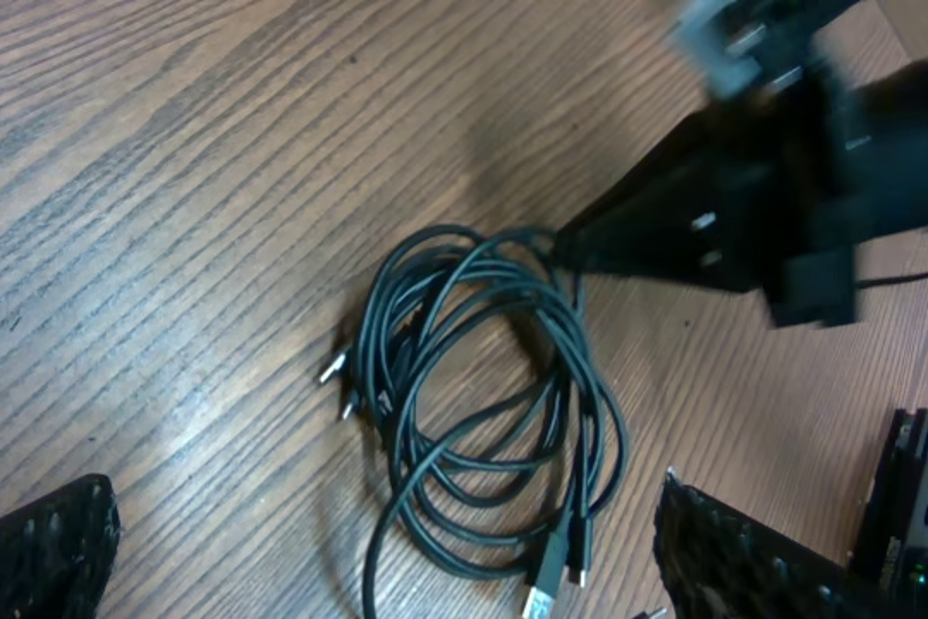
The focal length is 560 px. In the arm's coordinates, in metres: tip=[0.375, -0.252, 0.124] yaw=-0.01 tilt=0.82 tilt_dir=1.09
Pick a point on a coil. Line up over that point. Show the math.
Coil: pixel (487, 415)
Going straight down, the gripper lands at: (236, 475)
Error right in the picture ≈ 0.111 m
Error up in the picture ≈ 0.027 m
Picture right, in the arm's axes = (cos(yaw), sin(yaw)) = (cos(-0.01), sin(-0.01)) = (1.000, -0.010)
Picture up, in the arm's axes = (-sin(yaw), cos(yaw)) = (0.010, 1.000)
Move = error right × picture right + error up × picture up = 0.111 × (1.000, -0.010) + 0.027 × (0.010, 1.000) = (0.111, 0.026) m
New position = tip + move = (0.375, -0.252) + (0.111, 0.026) = (0.486, -0.226) m
Length of the move = √(0.111² + 0.026²) = 0.114 m
Already lined up (within 0.02 m)? 0.114 ≥ 0.02, so no
